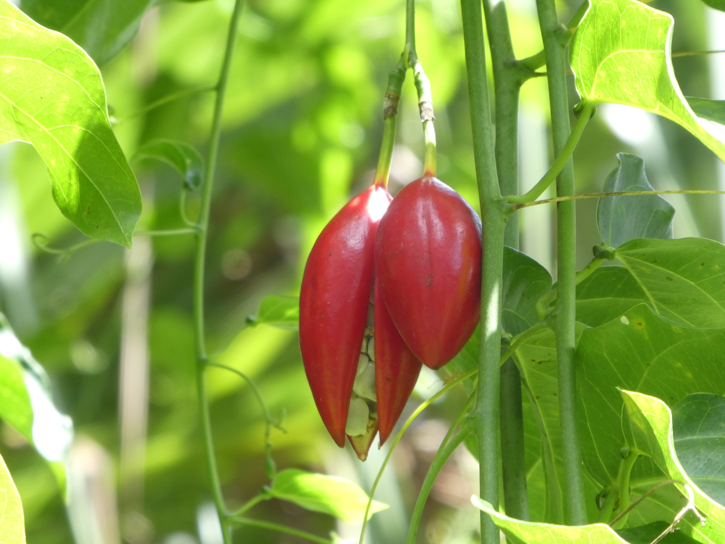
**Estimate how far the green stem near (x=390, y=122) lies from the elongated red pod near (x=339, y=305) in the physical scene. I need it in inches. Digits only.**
2.5

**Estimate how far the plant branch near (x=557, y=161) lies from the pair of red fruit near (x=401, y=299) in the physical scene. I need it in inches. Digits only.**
2.4

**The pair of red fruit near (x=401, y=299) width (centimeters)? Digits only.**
5.2

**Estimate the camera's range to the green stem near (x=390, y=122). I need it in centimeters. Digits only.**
35.4

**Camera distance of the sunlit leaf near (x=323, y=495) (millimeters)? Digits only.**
436

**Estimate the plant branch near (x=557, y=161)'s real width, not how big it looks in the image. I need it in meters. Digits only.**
0.003

